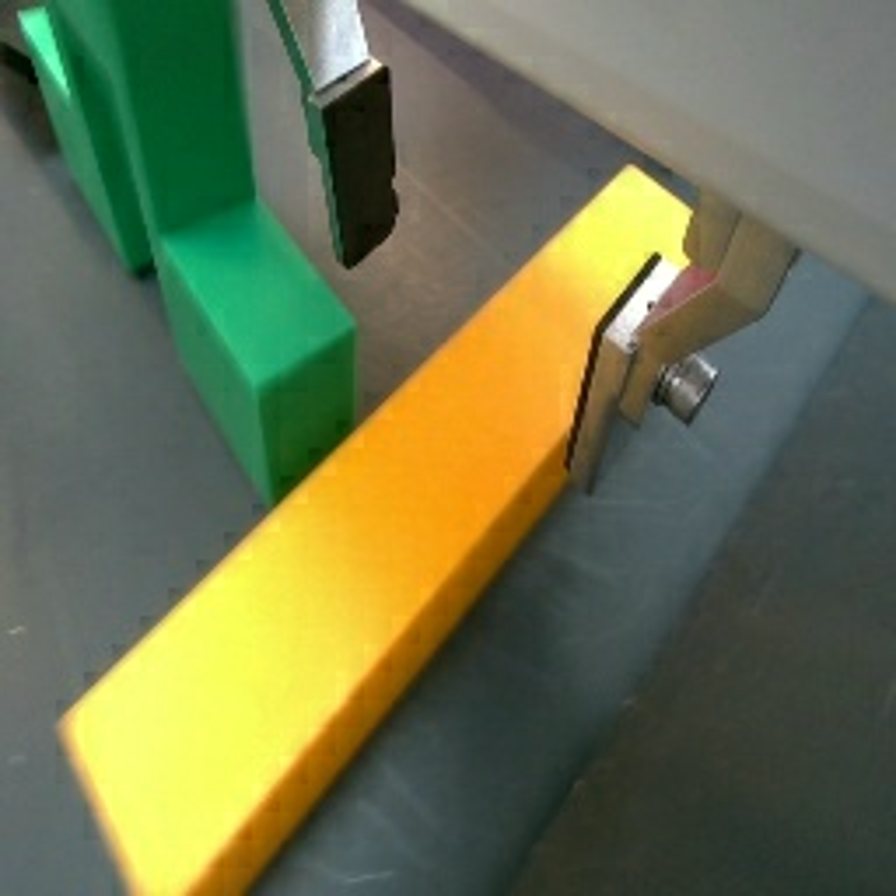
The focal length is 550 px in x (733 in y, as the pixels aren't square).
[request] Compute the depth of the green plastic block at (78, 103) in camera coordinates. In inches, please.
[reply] 6.5 inches.
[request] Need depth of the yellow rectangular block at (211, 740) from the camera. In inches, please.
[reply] 4.3 inches.
